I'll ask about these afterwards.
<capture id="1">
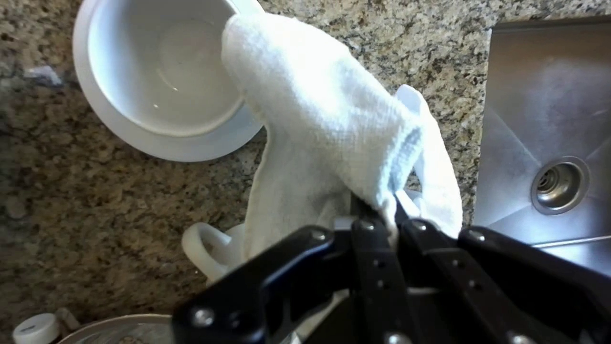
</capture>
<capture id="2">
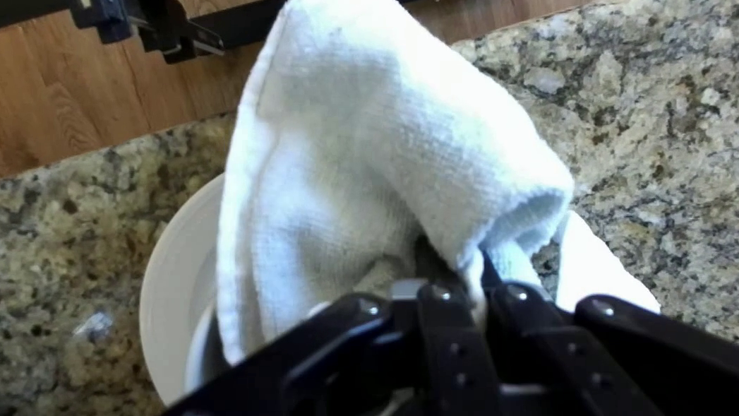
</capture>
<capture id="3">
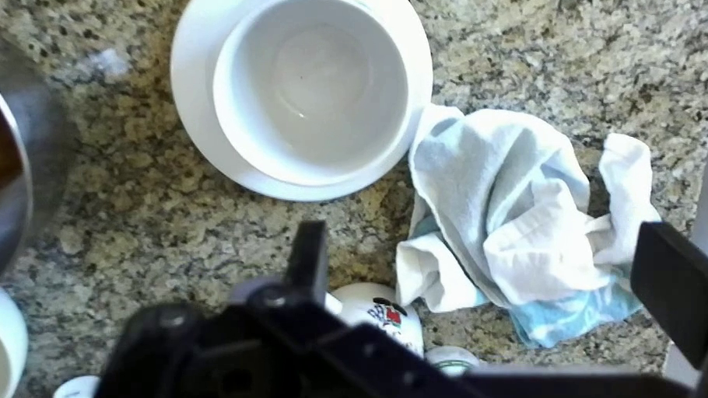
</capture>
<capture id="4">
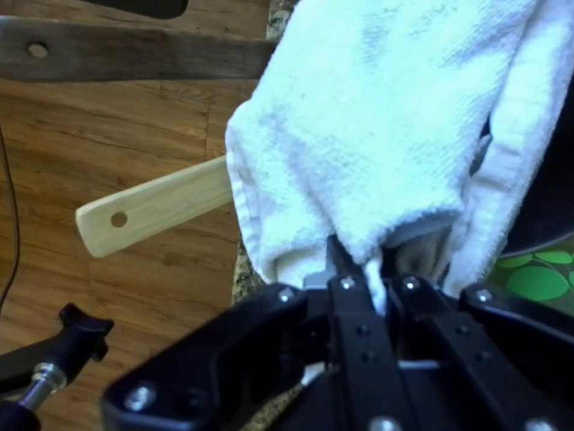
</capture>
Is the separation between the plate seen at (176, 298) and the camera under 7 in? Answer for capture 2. No
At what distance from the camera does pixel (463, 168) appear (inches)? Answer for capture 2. 5.3 in
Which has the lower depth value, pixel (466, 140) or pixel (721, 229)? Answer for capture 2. Pixel (466, 140)
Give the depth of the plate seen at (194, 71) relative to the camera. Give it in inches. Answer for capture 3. 16.1 in
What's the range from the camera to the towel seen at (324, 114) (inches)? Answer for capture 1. 5.8 in
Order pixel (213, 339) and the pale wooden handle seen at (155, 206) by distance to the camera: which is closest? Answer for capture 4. Pixel (213, 339)
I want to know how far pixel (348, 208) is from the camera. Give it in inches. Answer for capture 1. 6.1 in
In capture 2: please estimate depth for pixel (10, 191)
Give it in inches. 10.2 in
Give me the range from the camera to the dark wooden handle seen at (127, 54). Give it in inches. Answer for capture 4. 7.4 in
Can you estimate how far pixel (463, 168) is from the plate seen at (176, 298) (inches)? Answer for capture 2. 7.0 in
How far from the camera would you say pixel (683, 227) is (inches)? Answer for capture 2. 10.4 in
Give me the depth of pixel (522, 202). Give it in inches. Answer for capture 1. 25.9 in
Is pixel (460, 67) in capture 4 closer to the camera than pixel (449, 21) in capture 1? Yes
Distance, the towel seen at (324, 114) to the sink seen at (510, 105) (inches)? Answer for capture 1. 21.8 in
